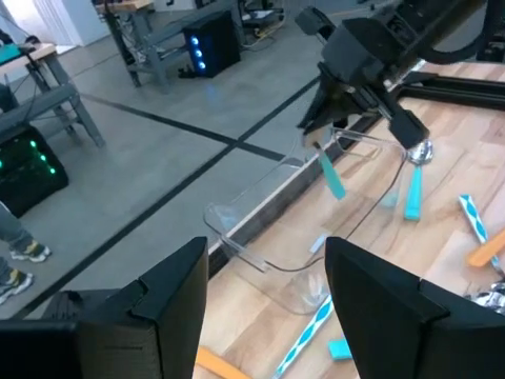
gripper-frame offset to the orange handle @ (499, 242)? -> 12.3 in to the right; 5.6 in down; 10.7 in forward
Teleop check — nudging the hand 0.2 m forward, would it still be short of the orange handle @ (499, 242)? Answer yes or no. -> Yes
